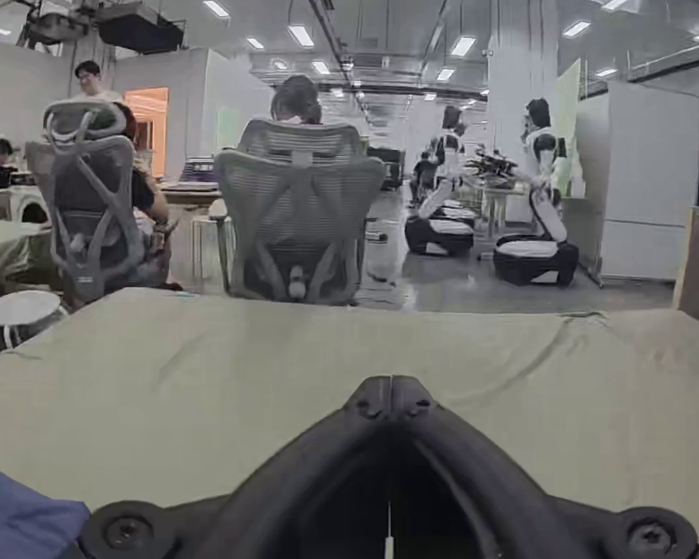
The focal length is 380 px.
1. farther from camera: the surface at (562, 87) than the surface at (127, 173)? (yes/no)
Yes
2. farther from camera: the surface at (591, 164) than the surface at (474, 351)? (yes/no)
Yes
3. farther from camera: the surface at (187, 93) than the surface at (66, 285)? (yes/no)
Yes
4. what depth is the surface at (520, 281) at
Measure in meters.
2.89 m
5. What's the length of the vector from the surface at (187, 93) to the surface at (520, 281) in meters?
6.49 m
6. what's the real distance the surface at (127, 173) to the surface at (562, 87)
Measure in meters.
3.99 m
